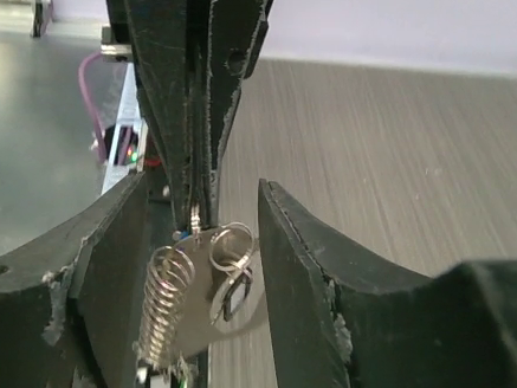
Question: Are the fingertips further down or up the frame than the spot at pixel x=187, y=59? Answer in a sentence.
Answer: In the frame, the fingertips appear further down.

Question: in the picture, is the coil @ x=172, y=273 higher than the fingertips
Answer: No.

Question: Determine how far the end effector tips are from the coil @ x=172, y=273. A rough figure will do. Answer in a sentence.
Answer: Right now, the coil @ x=172, y=273 is 3 inches from the gripper tips.

